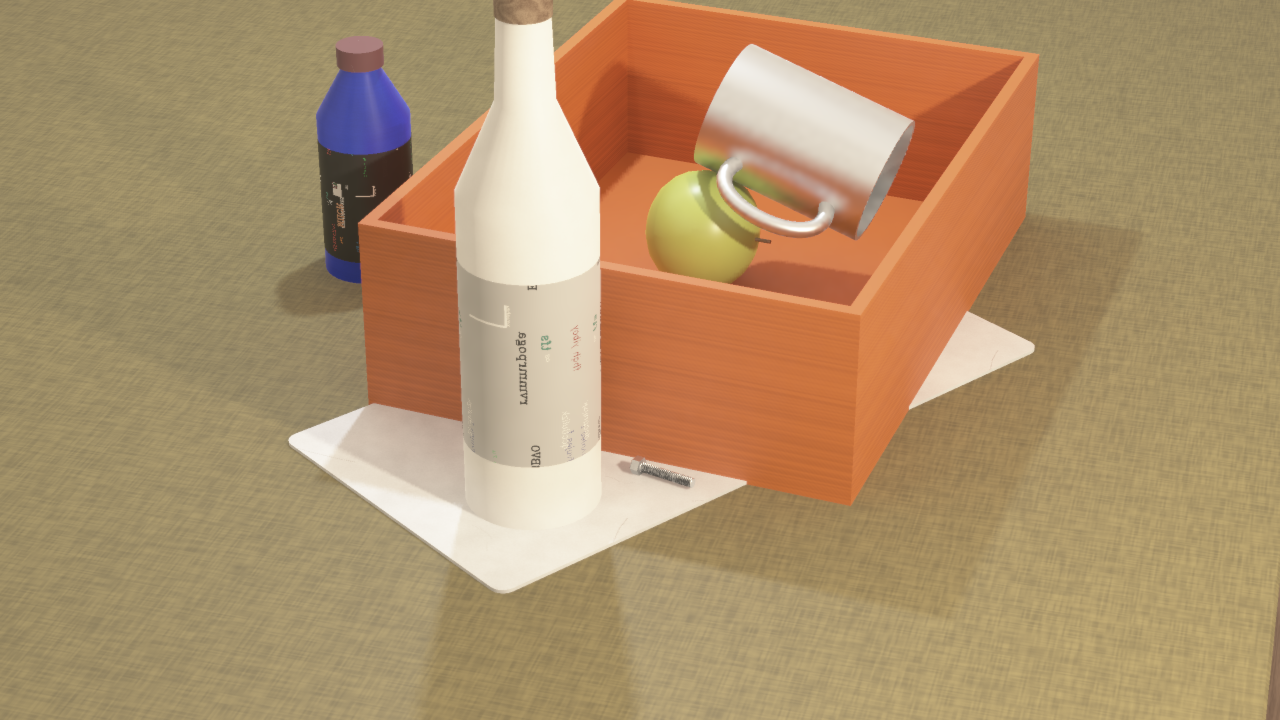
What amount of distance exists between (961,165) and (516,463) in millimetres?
349

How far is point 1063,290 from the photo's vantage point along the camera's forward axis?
1.600 m

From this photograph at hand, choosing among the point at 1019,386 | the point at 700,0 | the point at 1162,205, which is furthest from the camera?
the point at 700,0

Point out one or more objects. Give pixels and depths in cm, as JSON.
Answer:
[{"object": "mug", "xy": [800, 146], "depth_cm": 151.5}]

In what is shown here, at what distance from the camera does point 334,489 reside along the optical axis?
4.542 ft

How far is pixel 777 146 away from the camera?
59.78 inches

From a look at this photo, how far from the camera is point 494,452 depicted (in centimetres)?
132.6

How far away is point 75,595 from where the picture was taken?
50.87 inches

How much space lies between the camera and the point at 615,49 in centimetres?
172.2

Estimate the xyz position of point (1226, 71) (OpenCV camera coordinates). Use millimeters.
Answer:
(459, -226, 1928)

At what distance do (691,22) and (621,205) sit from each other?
0.137m

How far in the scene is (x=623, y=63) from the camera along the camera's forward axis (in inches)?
68.57

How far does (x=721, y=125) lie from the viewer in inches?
60.09

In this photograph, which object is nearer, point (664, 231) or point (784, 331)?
point (784, 331)

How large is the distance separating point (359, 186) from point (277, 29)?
0.471 meters

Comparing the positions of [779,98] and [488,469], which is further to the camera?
[779,98]

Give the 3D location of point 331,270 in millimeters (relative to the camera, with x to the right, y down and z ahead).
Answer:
(-202, -59, 1615)

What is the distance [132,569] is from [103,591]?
2.4 centimetres
